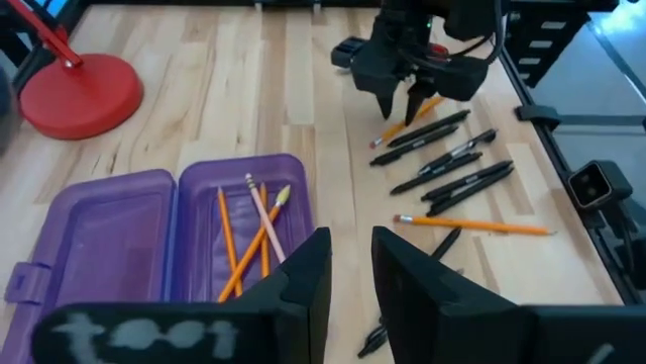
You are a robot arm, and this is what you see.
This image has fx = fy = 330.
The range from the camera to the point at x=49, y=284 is 324 mm.
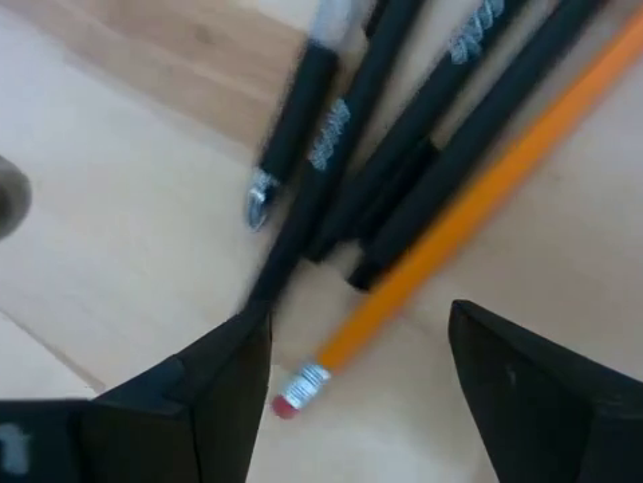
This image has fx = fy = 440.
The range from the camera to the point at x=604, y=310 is 101 mm.
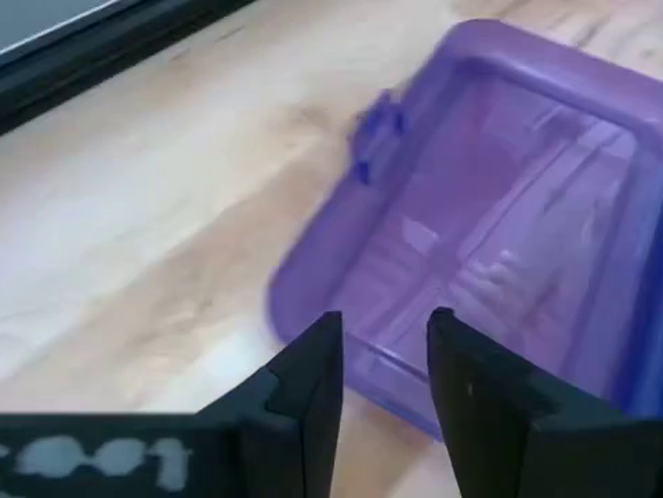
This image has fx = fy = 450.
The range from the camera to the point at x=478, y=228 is 214 mm.
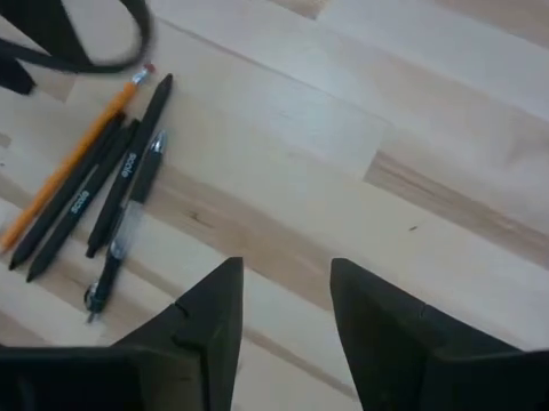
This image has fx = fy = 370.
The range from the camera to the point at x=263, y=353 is 255 mm.
